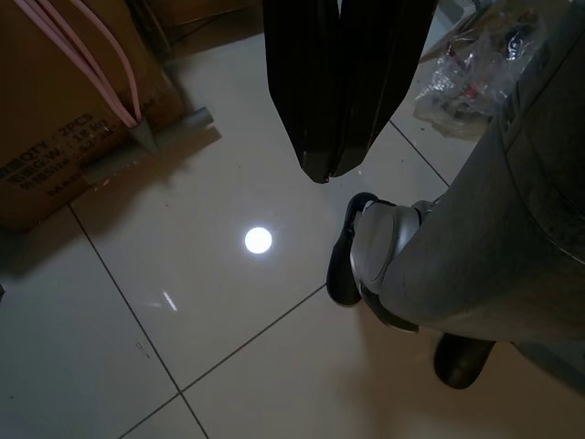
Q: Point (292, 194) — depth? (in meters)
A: 0.643m
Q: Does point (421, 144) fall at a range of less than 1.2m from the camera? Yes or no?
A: yes
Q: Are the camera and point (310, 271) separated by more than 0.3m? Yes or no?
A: yes
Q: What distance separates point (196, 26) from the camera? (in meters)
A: 0.699m
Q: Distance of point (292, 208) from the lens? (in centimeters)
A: 63.9cm
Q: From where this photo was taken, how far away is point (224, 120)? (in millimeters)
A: 670mm
